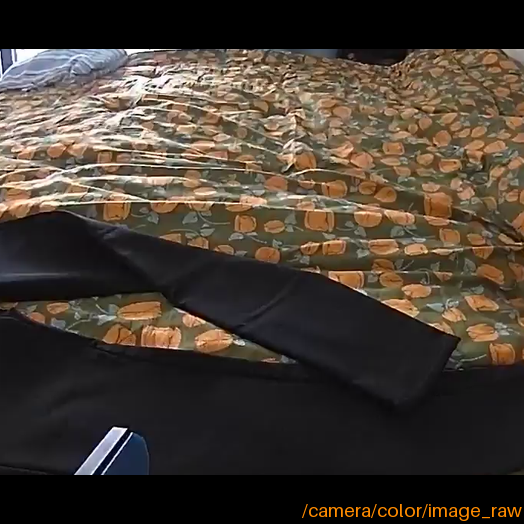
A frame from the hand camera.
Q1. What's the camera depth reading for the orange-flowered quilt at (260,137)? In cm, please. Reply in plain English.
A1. Looking through the camera, the orange-flowered quilt at (260,137) is about 103 centimeters away.

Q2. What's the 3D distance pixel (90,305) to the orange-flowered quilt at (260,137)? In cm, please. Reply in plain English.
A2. Pixel (90,305) and the orange-flowered quilt at (260,137) sit about 61 centimeters from each other.

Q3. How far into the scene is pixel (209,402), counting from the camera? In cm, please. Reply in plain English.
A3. Seen from the camera, pixel (209,402) lies at a depth of 43 centimeters.

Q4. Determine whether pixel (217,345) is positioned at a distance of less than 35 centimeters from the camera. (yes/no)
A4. no

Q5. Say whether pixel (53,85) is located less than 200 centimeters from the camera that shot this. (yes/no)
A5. yes

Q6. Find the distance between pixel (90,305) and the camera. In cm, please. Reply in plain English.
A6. Pixel (90,305) has a depth from the camera of 56 centimeters.

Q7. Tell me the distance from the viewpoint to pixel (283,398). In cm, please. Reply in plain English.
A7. Seen from the camera, pixel (283,398) lies at a depth of 44 centimeters.

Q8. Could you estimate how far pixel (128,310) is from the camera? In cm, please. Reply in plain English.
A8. From the viewpoint of this photo, pixel (128,310) is 56 centimeters away.

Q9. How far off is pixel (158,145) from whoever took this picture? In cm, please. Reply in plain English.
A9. Seen from the camera, pixel (158,145) lies at a depth of 97 centimeters.

